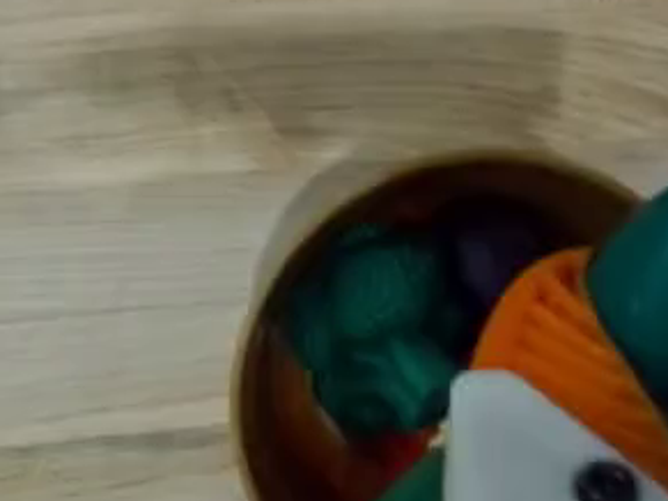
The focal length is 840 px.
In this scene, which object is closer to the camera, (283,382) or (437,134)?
(283,382)

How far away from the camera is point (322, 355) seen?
0.26 metres

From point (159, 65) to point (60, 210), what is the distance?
0.216 feet

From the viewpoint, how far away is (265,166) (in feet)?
1.08

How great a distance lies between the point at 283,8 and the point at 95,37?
7.2 cm

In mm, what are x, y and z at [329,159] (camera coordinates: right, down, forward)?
(-1, -35, 329)

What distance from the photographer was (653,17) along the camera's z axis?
336 mm

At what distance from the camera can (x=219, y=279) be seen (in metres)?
0.32

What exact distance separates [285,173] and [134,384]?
0.10 meters

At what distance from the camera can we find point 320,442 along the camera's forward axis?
28.4 centimetres

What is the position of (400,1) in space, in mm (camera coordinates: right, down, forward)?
(27, -98, 337)

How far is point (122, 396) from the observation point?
12.45 inches

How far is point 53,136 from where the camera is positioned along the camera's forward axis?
1.078ft

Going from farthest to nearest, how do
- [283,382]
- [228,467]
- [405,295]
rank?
[228,467]
[283,382]
[405,295]

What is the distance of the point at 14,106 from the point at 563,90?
0.21 meters

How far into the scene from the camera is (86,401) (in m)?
0.32

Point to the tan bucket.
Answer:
(267, 433)

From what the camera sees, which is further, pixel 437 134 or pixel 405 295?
pixel 437 134
